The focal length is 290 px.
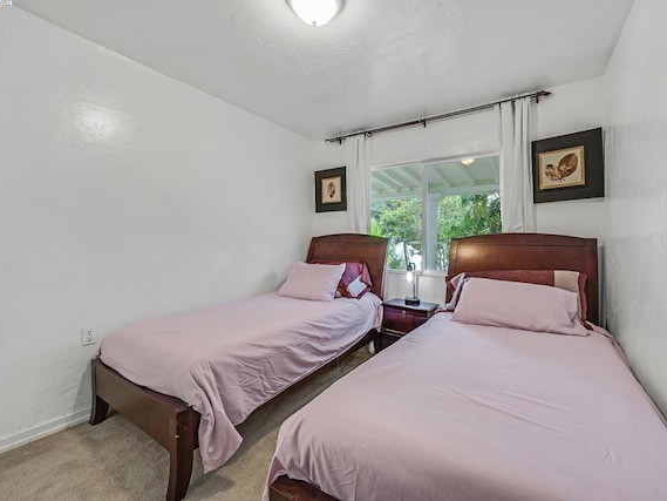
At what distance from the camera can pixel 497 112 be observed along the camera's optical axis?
2621 millimetres

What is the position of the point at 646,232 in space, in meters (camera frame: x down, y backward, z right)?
(-0.08, -1.30, 1.49)

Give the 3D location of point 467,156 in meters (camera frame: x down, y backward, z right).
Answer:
(-0.94, -2.85, 1.35)

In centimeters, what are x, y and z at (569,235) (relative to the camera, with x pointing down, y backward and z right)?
(-13, -233, 198)

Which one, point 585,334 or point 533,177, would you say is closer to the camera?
point 585,334

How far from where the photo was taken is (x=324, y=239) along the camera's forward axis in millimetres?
3623

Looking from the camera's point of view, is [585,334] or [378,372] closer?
[378,372]

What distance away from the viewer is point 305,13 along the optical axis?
1627mm

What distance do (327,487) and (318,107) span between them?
9.72 ft

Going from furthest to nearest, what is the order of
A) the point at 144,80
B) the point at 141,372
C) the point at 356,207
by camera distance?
the point at 356,207 → the point at 144,80 → the point at 141,372

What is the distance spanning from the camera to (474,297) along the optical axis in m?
2.02

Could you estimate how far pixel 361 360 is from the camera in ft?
9.30

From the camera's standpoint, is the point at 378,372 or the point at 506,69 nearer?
the point at 378,372

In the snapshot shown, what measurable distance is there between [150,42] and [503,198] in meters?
2.99

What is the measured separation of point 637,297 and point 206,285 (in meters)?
3.04

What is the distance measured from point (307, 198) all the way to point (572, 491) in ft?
11.8

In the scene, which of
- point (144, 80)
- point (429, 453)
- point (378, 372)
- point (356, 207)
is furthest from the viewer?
point (356, 207)

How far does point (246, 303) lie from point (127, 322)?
2.82 feet

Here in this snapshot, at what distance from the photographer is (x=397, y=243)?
3.38 meters

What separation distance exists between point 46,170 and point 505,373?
9.18 ft

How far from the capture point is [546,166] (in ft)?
7.81

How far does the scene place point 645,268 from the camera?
1.32 m

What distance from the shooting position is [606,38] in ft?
5.91
